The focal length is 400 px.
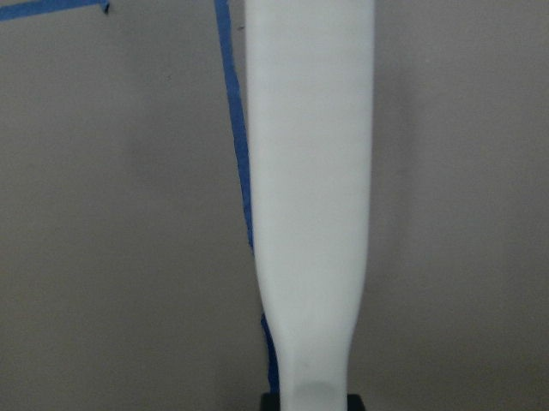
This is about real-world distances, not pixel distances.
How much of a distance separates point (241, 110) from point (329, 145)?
193 millimetres

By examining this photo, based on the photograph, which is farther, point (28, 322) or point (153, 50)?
point (28, 322)

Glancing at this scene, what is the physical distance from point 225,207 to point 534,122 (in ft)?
0.766

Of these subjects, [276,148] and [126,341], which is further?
[126,341]

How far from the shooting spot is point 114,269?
1.044ft

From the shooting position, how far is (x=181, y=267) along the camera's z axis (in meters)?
0.315

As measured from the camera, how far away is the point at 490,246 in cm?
29.7

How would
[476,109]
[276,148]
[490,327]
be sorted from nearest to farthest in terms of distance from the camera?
[276,148] → [476,109] → [490,327]

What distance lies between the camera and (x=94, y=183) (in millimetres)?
309

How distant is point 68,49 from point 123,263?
16.8cm

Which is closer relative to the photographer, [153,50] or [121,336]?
[153,50]

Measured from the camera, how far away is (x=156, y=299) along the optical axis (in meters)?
0.320

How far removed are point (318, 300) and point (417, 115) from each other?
0.694ft

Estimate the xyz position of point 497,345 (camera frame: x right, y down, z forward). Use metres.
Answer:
(0.173, 0.110, 0.307)

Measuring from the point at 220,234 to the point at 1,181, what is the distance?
0.588ft

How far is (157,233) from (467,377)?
27.0cm

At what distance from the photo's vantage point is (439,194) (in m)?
0.294

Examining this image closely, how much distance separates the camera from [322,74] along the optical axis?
0.111 m

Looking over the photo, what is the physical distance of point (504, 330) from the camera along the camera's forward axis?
0.305 meters

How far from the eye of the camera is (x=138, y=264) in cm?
31.6

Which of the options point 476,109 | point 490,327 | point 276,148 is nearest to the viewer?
point 276,148

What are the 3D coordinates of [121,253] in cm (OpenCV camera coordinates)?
(-12.3, 4.0, 31.6)

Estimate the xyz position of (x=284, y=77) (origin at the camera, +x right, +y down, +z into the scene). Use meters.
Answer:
(0.002, -0.036, 0.112)
